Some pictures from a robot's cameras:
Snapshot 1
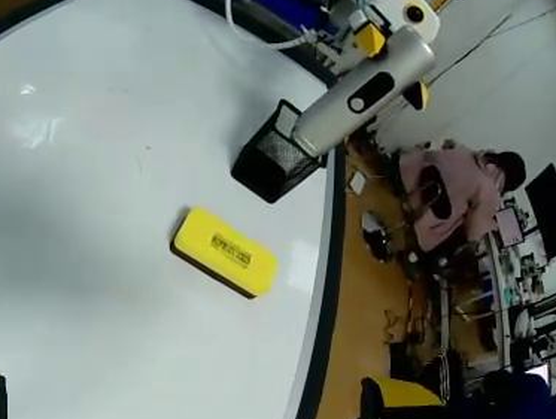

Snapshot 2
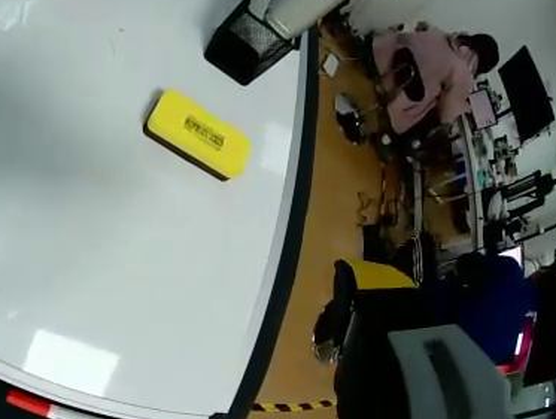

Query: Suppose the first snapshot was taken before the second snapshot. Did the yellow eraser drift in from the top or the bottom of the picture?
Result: The bottom.
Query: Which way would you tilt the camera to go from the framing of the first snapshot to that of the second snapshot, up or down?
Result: Down.
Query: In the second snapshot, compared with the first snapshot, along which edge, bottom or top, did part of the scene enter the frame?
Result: Bottom.
